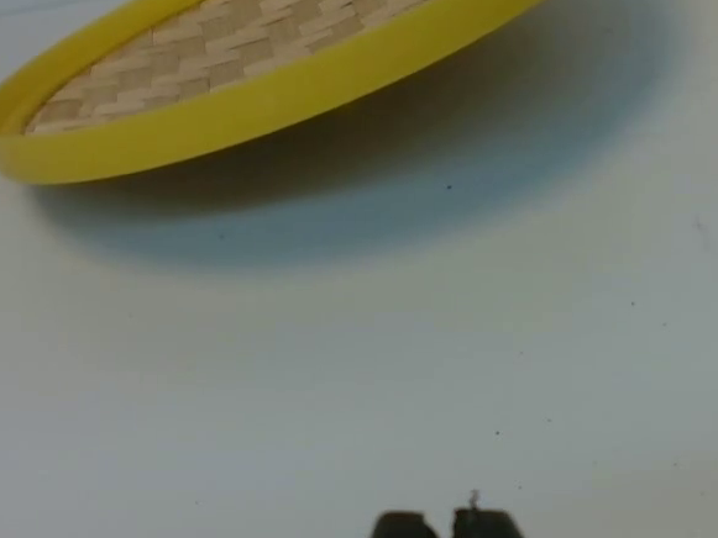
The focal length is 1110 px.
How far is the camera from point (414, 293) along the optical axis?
35.3 centimetres

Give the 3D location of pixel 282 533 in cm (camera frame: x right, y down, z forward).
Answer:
(-2.0, 6.9, 28.8)

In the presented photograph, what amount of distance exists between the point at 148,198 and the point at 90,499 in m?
0.14

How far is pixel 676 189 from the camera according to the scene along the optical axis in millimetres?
373

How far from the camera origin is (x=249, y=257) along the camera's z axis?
0.38m

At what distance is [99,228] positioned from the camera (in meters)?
0.41

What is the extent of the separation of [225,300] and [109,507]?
0.09 m

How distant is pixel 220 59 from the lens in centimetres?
47.1

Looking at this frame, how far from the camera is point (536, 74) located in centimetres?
44.5

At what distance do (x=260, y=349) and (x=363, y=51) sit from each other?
0.10 m

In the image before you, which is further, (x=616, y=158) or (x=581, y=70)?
(x=581, y=70)

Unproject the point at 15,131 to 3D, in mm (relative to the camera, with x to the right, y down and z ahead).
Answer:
(-127, -51, 424)

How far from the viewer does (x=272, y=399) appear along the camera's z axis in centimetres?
32.6

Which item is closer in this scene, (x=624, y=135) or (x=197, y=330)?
(x=197, y=330)

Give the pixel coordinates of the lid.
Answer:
[316, 31]

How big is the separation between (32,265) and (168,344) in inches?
2.98

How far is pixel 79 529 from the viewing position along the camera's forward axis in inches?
11.80

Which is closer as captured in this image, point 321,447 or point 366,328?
point 321,447
